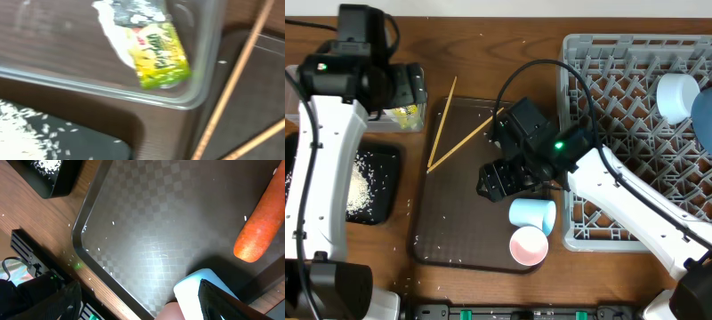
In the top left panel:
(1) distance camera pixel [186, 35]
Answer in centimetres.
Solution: I'd estimate 32.7 centimetres.
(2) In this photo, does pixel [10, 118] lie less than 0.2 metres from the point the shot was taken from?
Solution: no
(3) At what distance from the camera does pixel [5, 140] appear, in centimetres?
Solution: About 34.1 centimetres.
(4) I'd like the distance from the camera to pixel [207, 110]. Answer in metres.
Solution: Close to 0.319 metres.
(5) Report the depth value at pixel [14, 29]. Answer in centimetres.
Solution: About 34.9 centimetres from the camera.
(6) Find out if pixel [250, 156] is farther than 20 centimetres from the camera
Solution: yes
